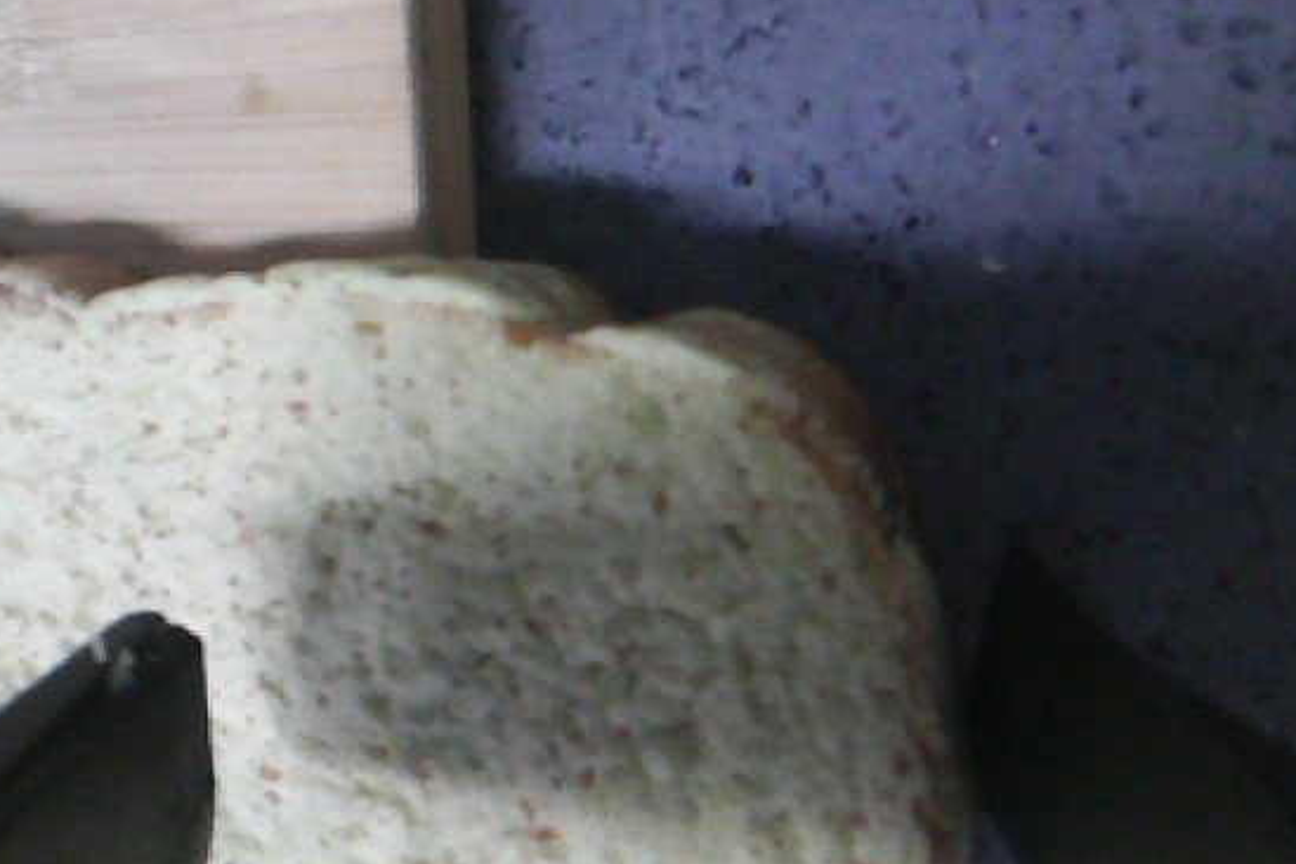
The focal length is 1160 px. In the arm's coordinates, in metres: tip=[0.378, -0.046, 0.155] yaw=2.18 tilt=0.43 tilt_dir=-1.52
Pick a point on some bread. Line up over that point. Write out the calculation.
Bread: at (404, 612)
Going straight down, the gripper lands at: (638, 633)
Error right in the picture: about -0.029 m
Error up in the picture: about 0.000 m
Picture right, in the arm's axes = (cos(yaw), sin(yaw)) = (cos(2.18), sin(2.18)) = (-0.572, 0.820)
Picture up, in the arm's axes = (-sin(yaw), cos(yaw)) = (-0.820, -0.572)
Move = error right * picture right + error up * picture up = -0.029 * (-0.572, 0.820) + 0.000 * (-0.820, -0.572) = (0.017, -0.024) m
Goal = tip + move = (0.378, -0.046) + (0.017, -0.024) = (0.395, -0.070) m
Distance to move = sqrt(0.017^2 + (-0.024)^2) = 0.029 m
Lined up to begin with (within 0.02 m)? 0.029 >= 0.02, so no
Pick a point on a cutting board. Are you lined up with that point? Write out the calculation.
Cutting board: at (97, 43)
Going straight down, the gripper lands at: (638, 633)
Error right in the picture: about -0.080 m
Error up in the picture: about 0.072 m
Picture right, in the arm's axes = (cos(yaw), sin(yaw)) = (cos(2.18), sin(2.18)) = (-0.572, 0.820)
Picture up, in the arm's axes = (-sin(yaw), cos(yaw)) = (-0.820, -0.572)
Move = error right * picture right + error up * picture up = -0.080 * (-0.572, 0.820) + 0.072 * (-0.820, -0.572) = (-0.013, -0.107) m
Goal = tip + move = (0.378, -0.046) + (-0.013, -0.107) = (0.365, -0.153) m
Distance to move = sqrt((-0.013)^2 + (-0.107)^2) = 0.108 m
Lined up (within 0.02 m)? 0.108 >= 0.02, so no
